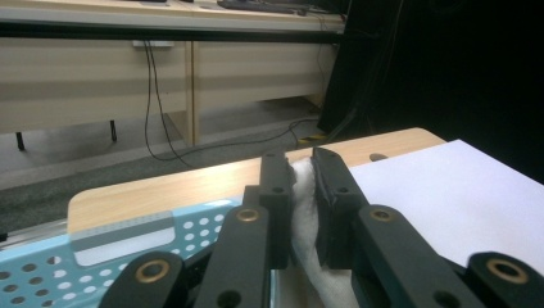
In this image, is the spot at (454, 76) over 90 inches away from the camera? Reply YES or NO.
NO.

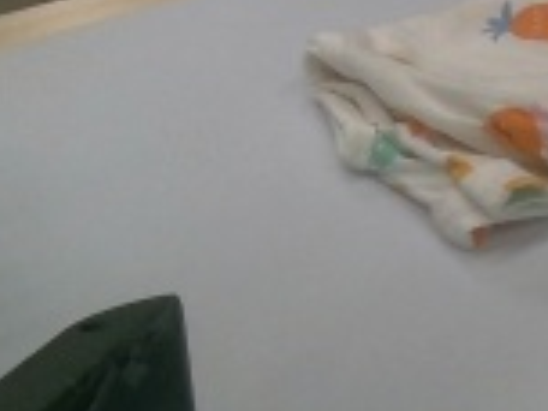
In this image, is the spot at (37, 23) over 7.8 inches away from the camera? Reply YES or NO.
YES.

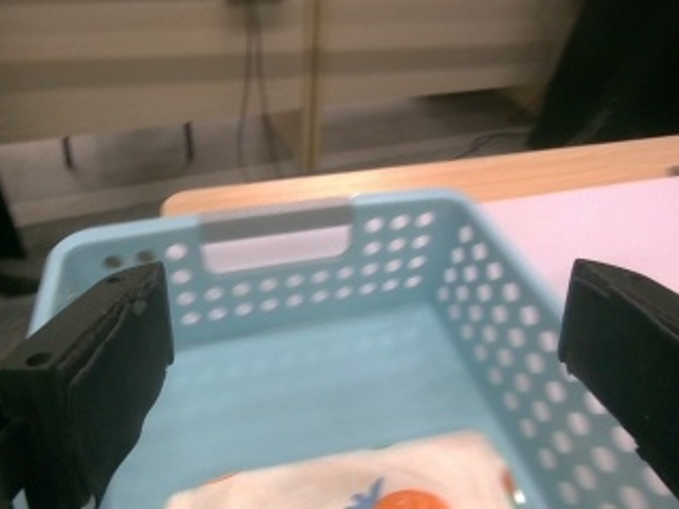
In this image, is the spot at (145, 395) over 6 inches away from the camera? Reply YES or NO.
NO.

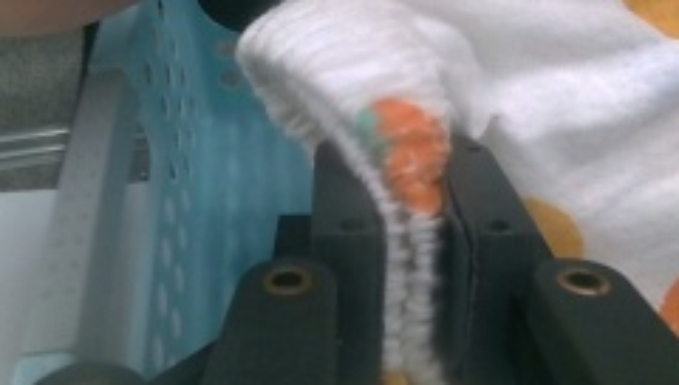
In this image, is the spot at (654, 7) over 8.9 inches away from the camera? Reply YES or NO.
NO.

